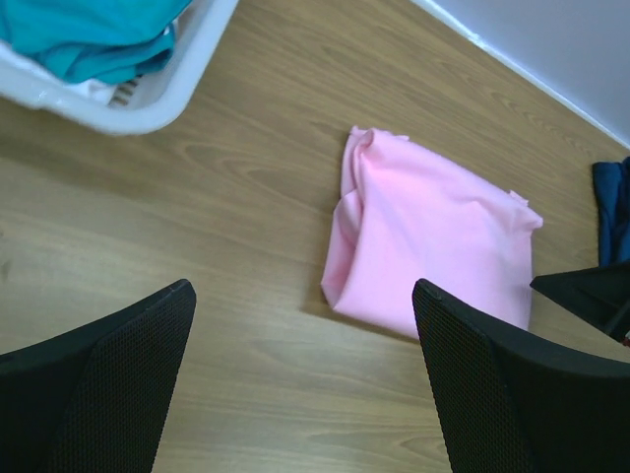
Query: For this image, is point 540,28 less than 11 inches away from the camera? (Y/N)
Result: N
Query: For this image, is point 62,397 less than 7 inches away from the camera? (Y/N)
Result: Y
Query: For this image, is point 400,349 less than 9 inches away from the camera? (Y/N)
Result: N
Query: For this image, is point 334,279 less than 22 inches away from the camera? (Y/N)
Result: Y
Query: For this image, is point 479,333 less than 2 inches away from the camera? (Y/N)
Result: N
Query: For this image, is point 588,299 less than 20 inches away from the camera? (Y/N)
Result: Y
